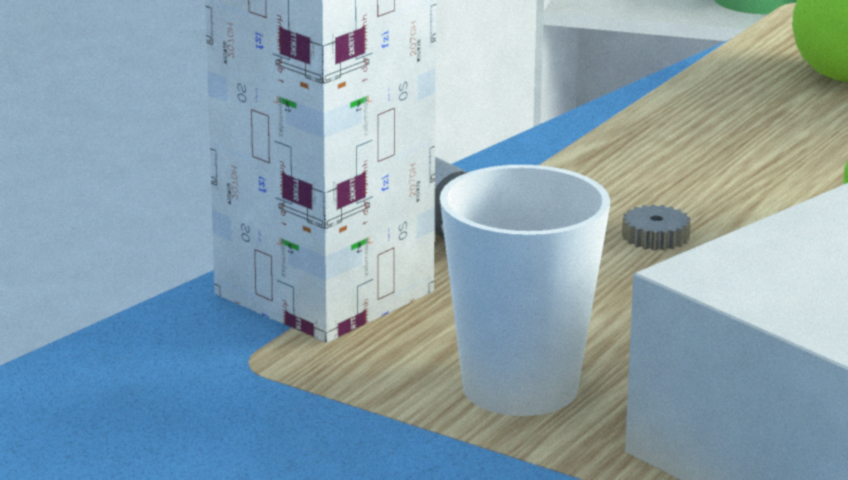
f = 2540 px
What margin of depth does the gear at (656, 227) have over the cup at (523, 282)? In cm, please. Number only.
18.0

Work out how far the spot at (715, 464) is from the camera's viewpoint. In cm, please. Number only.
98.1

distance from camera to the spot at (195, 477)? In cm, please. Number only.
100.0

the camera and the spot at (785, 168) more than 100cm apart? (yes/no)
yes

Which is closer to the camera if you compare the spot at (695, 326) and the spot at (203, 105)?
spot at (695, 326)

